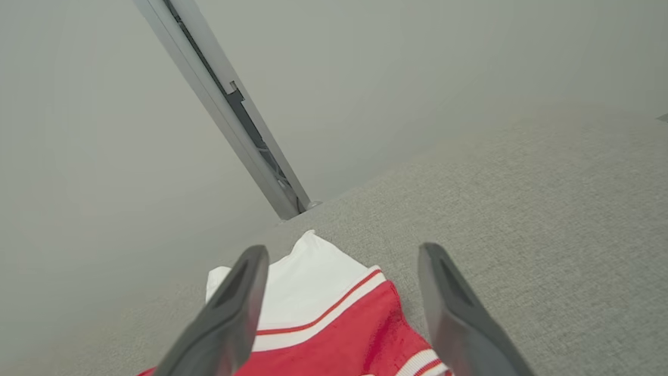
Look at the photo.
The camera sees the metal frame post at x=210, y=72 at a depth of 63.9 cm.
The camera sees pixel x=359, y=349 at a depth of 19.6 cm.
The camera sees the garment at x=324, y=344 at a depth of 21.5 cm.
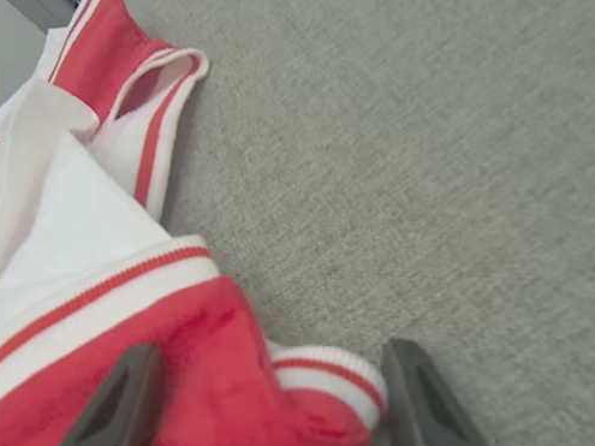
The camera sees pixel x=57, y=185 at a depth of 15.5 cm.
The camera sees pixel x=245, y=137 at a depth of 15.3 cm.
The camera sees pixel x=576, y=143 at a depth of 10.1 cm.
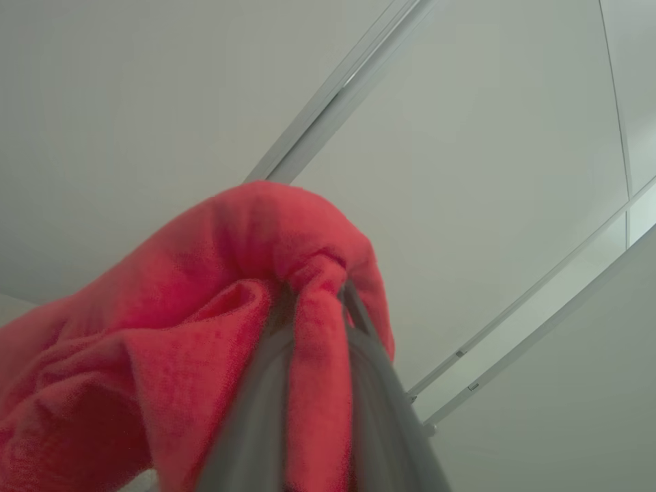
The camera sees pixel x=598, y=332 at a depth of 103.0 cm.
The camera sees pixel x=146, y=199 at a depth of 51.4 cm.
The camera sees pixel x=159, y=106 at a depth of 45.4 cm.
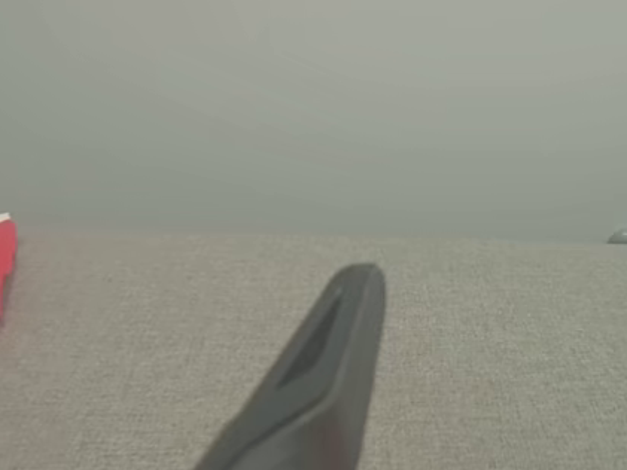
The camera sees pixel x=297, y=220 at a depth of 72.9 cm.
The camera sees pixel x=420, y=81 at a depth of 65.8 cm.
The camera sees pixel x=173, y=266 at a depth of 41.2 cm.
